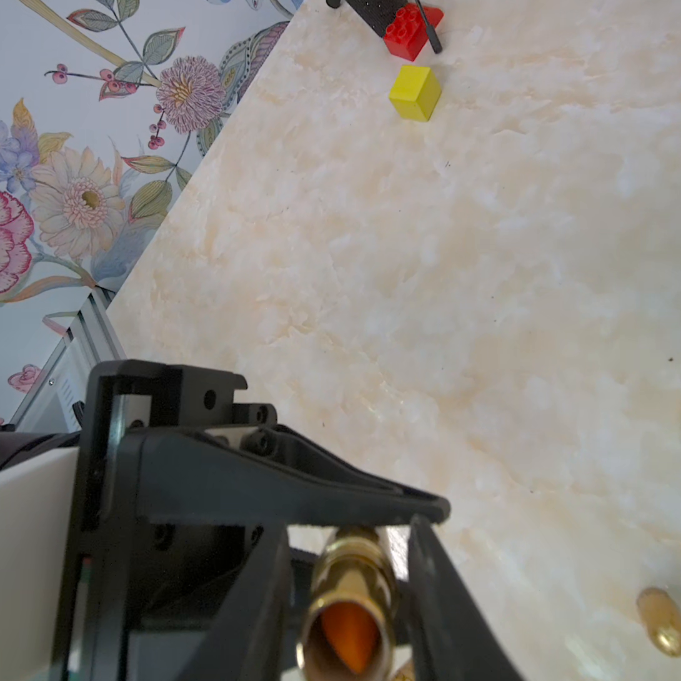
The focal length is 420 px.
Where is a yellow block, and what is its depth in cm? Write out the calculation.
Position in the image: (416, 91)
Endpoints: (394, 82), (436, 101)
Size in pixels = sqrt((436 - 394)^2 + (101 - 82)^2) = 46 px
Actual size ≈ 3.9 cm
Depth = focal length * actual size / size in pixels = 420 * 3.9 / 46 = 35.6 cm
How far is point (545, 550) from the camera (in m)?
0.248
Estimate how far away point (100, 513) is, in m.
0.109
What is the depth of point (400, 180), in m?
0.369
